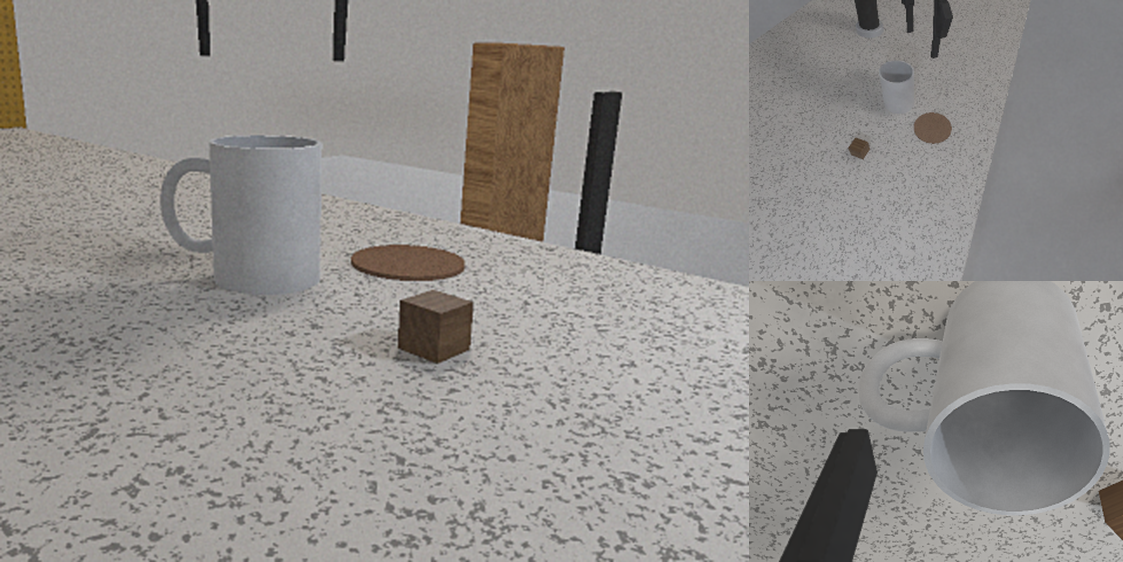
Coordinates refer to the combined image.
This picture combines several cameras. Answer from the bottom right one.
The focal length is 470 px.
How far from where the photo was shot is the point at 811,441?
1.163 ft

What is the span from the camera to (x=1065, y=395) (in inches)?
6.91

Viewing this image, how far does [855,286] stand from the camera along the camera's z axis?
268 millimetres

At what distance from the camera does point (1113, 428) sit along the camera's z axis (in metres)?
0.317

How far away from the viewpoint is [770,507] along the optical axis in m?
0.410

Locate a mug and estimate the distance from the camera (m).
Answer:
(1007, 428), 0.268 m

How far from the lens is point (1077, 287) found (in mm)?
251

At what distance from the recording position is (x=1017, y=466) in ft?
0.806
